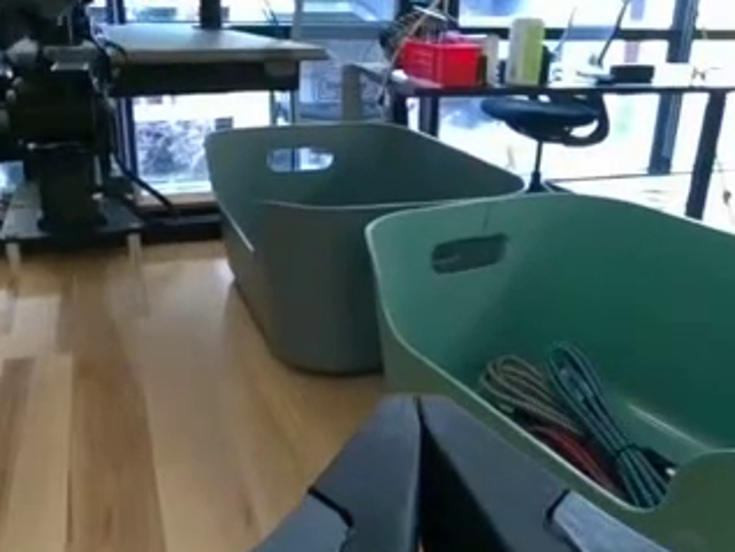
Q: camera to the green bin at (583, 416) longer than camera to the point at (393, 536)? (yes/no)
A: yes
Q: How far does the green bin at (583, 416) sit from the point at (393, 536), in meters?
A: 0.367 meters
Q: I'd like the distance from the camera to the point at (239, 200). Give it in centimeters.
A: 65.7 centimeters
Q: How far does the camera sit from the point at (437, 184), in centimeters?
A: 62.9 centimeters
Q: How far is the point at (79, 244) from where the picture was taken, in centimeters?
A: 70.6 centimeters
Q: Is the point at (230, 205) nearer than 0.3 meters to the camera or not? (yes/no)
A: no
